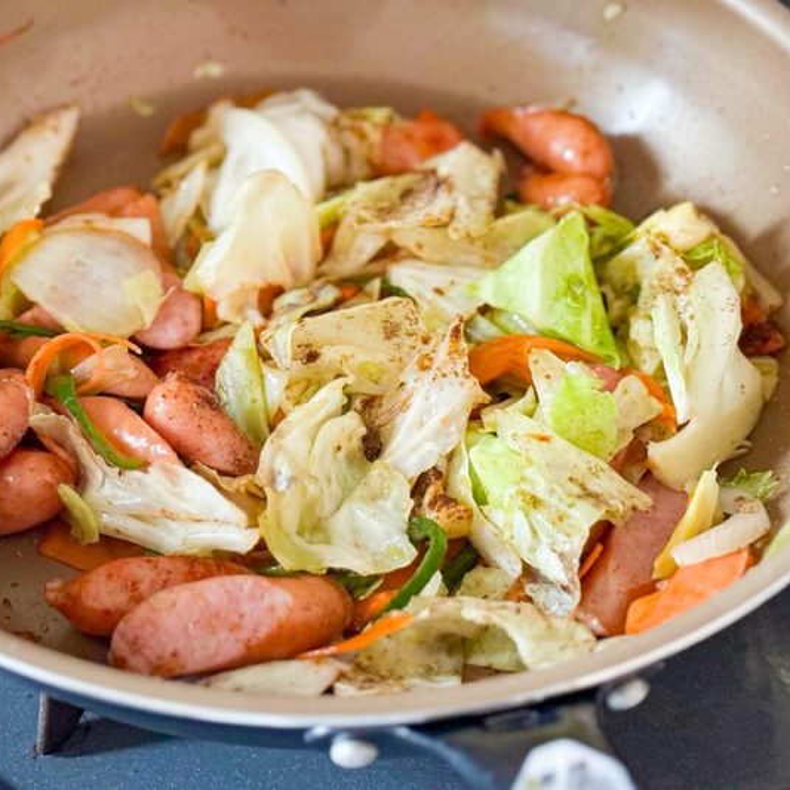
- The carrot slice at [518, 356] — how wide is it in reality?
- Just about 13 mm.
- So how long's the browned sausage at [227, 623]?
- Roughly 56 mm at its longest.
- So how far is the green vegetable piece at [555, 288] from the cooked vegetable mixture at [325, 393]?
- I get 73 mm.
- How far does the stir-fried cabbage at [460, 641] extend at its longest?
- around 59 mm
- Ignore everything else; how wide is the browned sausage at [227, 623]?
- Around 21 mm, I'd say.
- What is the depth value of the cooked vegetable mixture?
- Estimated at 488 mm.
